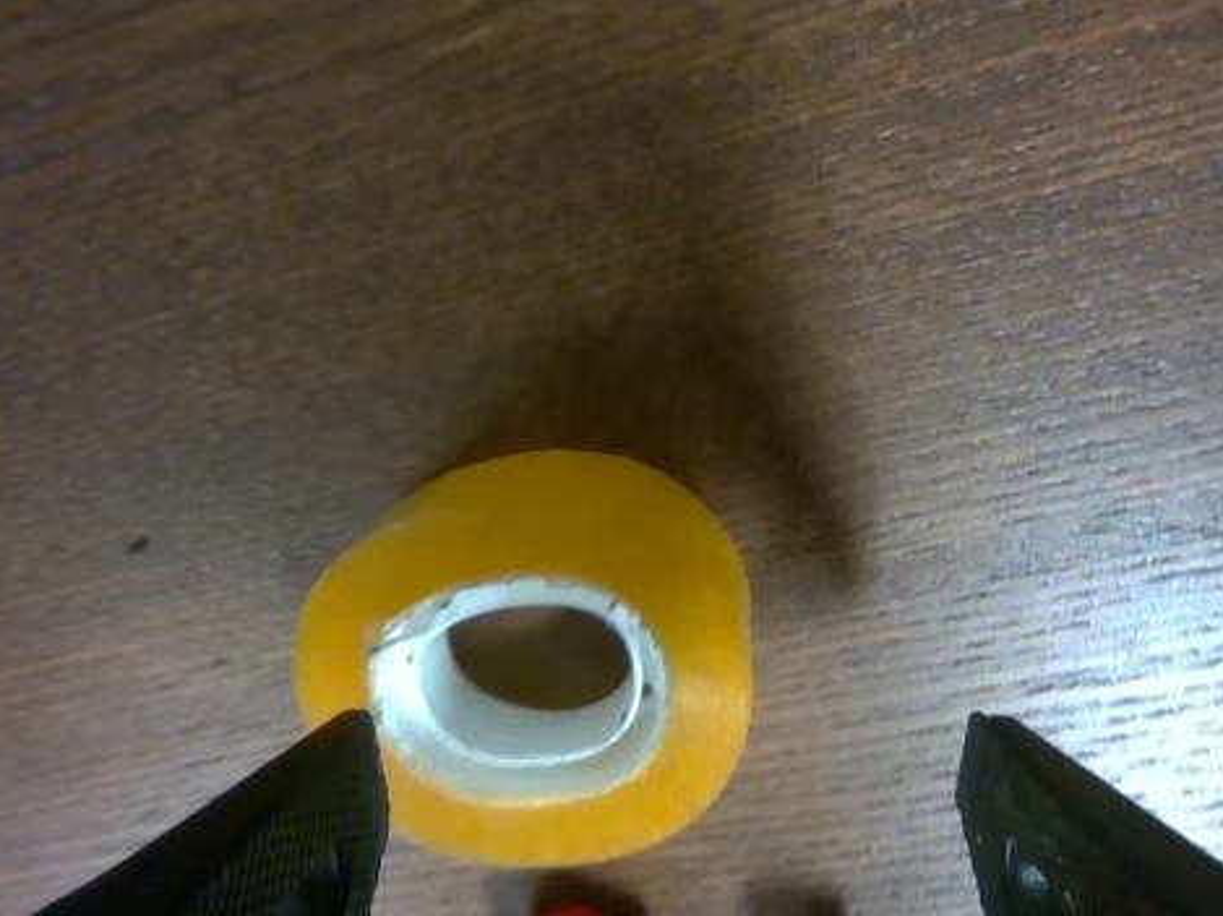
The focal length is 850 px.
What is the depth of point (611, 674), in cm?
12.2
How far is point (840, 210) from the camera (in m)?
0.10
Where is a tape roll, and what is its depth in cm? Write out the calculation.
Pixel: (561, 528)
Endpoints: (295, 658), (749, 658)
Apparent size = 749 - 295 = 454 px
Real size ≈ 5.7 cm
Distance = focal length · real size / apparent size = 850 · 5.7 / 454 = 10.7 cm
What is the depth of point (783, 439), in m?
0.11
